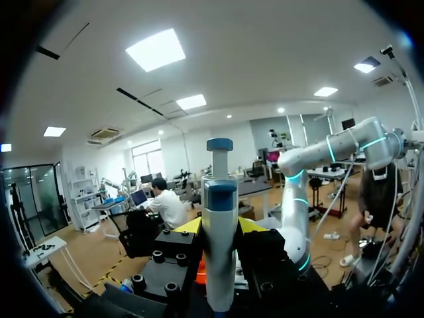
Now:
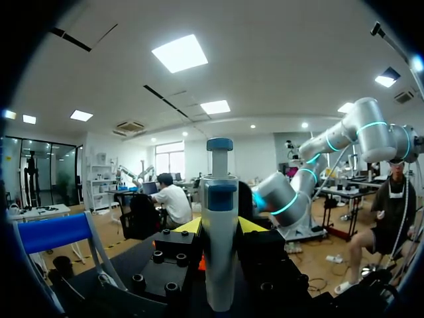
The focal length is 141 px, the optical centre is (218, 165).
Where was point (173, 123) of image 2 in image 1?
[149, 123]
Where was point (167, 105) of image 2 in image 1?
[142, 106]
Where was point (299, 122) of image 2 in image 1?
[276, 108]
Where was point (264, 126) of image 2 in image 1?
[241, 115]
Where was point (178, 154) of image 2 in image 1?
[155, 153]
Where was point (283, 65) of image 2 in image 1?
[263, 56]
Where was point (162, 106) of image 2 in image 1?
[136, 108]
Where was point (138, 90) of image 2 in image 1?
[111, 94]
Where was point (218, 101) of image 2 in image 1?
[195, 95]
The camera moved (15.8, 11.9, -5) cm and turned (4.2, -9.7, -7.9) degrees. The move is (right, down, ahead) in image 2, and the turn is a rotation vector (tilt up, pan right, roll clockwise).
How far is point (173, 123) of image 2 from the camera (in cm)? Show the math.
Same point in image 1: (149, 123)
Lens distortion: too large to triangulate
Estimated depth ≈ 397.4 cm
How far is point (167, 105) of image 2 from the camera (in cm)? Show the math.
Same point in image 1: (142, 106)
Lens distortion: too large to triangulate
Estimated depth ≈ 279.8 cm
